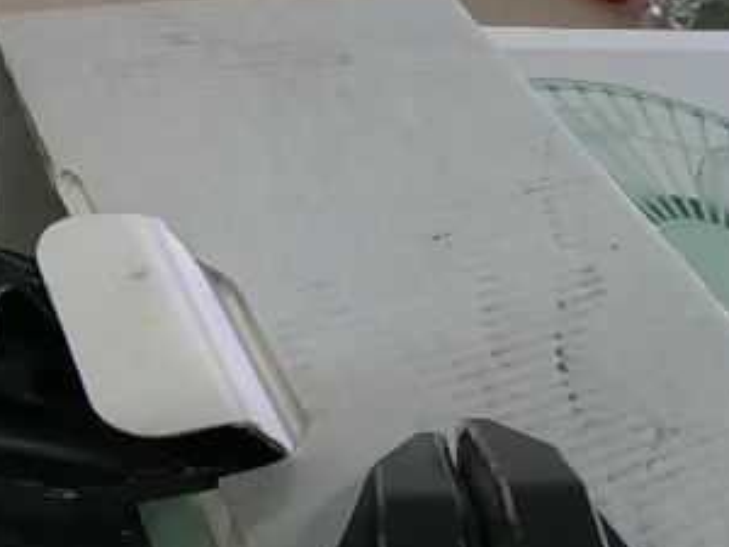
Prompt: Estimate depth: point <443, 492>. Answer in centimeters.
Response: approximately 8.1 cm

Prompt: Would point <142, 185> be more than 20 cm from the camera in this shot? Answer yes or no.
Response: no

Prompt: Estimate depth: point <392, 536>. Answer in centimeters.
Response: approximately 7.3 cm

Prompt: Check which of point <241, 545> and point <232, 79> is farther from the camera.
Response: point <232, 79>

Prompt: In three-dimensional space, how far apart are point <241, 545> and point <8, 292>? Answer in centimeters.
Response: approximately 3.5 cm

Prompt: what is distance of point <234, 54> to the camera
Answer in centimeters.
Response: approximately 16.0 cm

Prompt: What's the z-distance of point <8, 292> from the camera? Answer in centimeters.
Response: approximately 9.8 cm

